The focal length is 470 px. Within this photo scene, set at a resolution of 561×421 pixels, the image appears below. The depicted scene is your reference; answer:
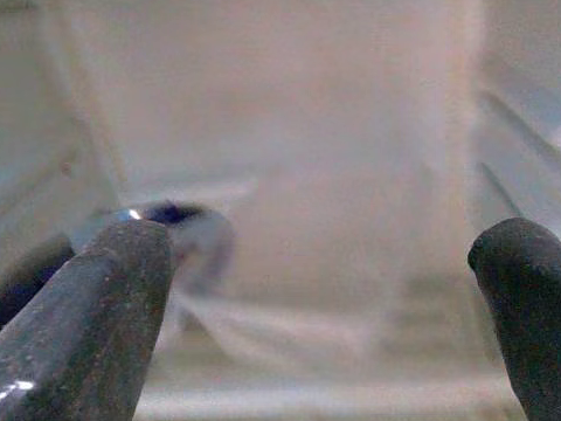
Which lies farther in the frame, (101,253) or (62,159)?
(62,159)

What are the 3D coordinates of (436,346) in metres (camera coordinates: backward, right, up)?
(-0.420, 0.140, -0.123)

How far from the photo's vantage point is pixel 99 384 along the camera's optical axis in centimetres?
6.6

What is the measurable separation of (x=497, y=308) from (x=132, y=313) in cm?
6.8

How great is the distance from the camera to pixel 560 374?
7.0 cm

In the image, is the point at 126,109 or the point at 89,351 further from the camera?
the point at 126,109

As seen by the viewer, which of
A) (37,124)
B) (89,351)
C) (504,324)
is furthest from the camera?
(37,124)

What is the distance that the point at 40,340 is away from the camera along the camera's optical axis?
0.061 m

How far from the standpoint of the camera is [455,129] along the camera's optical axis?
0.412 metres

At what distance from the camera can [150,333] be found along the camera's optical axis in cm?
8.6

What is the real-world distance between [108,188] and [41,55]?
5.24 inches

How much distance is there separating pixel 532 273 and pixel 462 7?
36.0 cm

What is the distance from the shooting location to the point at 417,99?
40.8 cm

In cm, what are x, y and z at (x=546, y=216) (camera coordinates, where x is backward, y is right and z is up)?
(-28.5, 16.3, -0.4)

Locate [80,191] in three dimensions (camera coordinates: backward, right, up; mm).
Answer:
(-439, -184, 17)

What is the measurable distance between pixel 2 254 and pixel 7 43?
166 mm

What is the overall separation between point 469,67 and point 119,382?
395 millimetres

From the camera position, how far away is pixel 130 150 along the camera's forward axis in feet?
1.538

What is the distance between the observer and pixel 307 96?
423mm

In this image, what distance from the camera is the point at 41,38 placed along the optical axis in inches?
16.33

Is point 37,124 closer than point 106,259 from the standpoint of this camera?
No

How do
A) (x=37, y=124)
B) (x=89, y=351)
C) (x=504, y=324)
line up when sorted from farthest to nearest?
1. (x=37, y=124)
2. (x=504, y=324)
3. (x=89, y=351)

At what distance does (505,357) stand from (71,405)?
7.4cm
